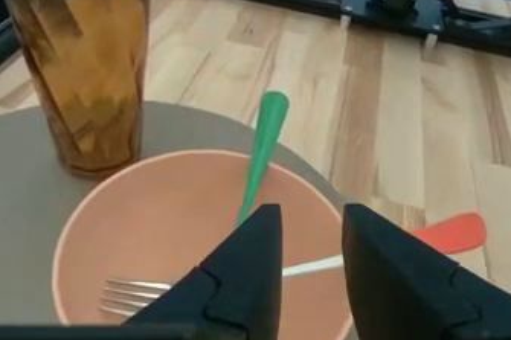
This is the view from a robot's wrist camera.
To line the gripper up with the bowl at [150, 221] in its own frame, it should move 8 centimetres left and 9 centimetres down.
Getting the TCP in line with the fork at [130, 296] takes 9 centimetres left and 12 centimetres down.
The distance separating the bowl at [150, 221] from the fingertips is 20 centimetres.
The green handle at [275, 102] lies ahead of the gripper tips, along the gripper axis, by 19 centimetres.
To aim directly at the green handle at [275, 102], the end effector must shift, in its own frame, down.
